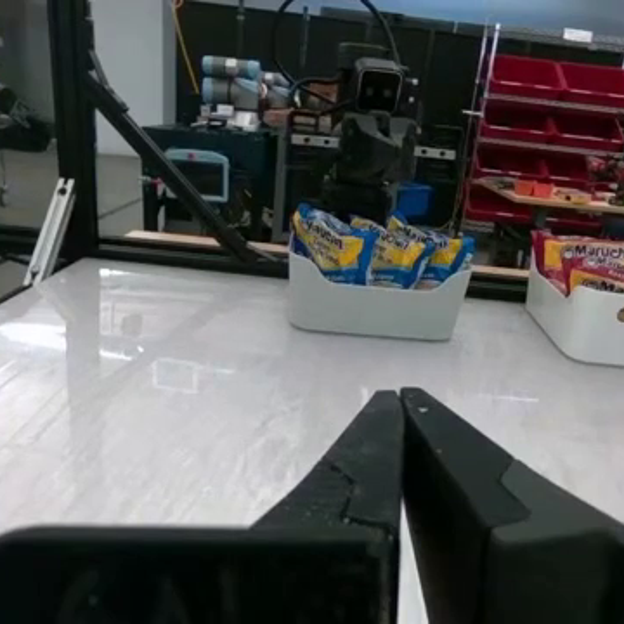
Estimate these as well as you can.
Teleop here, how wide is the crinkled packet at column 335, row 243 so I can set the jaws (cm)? The crinkled packet at column 335, row 243 measures 5.2 centimetres across.
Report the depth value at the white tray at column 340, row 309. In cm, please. Seen from the camera, the white tray at column 340, row 309 lies at a depth of 58.5 centimetres.
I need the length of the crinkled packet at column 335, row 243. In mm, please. From one end to the other, the crinkled packet at column 335, row 243 is roughly 84 millimetres.
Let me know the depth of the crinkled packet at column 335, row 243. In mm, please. The crinkled packet at column 335, row 243 sits 559 millimetres from the camera.
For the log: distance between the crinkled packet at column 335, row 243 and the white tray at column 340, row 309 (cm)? The direct distance between the crinkled packet at column 335, row 243 and the white tray at column 340, row 309 works out to 7.0 centimetres.
